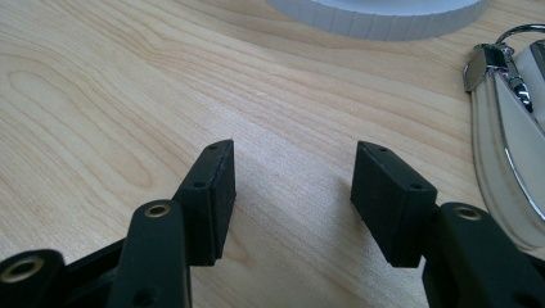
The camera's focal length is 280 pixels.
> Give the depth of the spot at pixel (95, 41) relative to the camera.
Approximately 6.0 inches.
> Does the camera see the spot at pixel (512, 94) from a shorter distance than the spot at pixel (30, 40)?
yes
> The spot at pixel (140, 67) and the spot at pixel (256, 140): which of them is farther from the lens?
That's the spot at pixel (140, 67).
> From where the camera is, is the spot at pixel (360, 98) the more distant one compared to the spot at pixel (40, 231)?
yes
